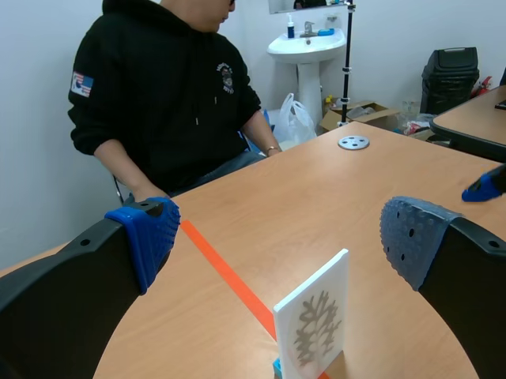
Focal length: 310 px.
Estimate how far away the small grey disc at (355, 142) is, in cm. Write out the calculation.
Actual size ≈ 7.6 cm
Edges: (338, 142), (369, 142)
Size in pixels = 369 - 338 = 31 px
Distance = focal length · actual size / size in pixels = 310 · 7.6 / 31 = 76.0 cm
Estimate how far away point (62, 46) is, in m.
0.846
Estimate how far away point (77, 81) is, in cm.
75.0
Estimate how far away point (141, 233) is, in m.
0.096
